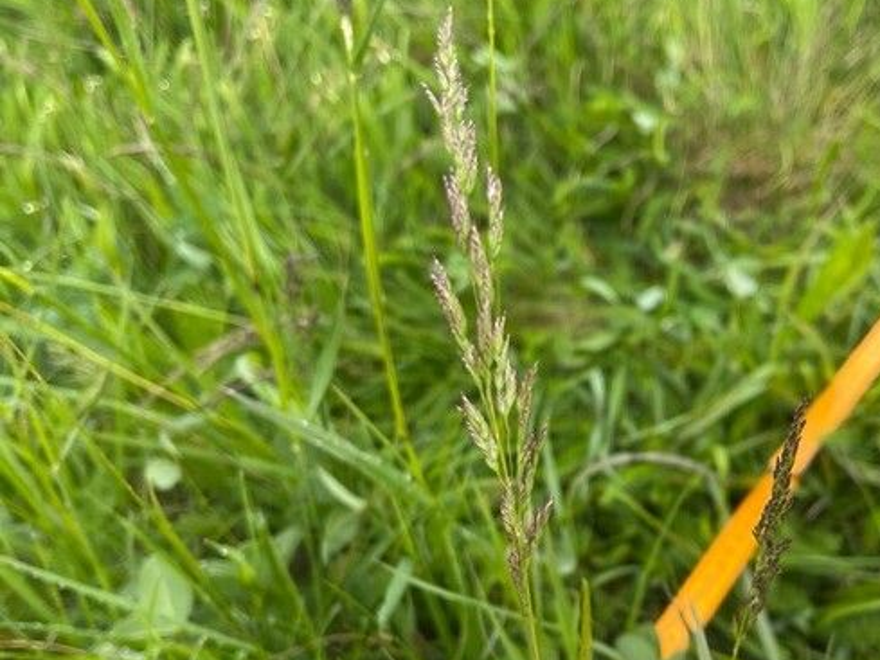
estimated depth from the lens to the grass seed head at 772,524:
30.5cm
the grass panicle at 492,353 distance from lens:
28.3cm
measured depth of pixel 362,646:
43.5cm
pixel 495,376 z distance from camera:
28.6cm
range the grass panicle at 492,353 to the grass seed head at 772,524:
6.7cm
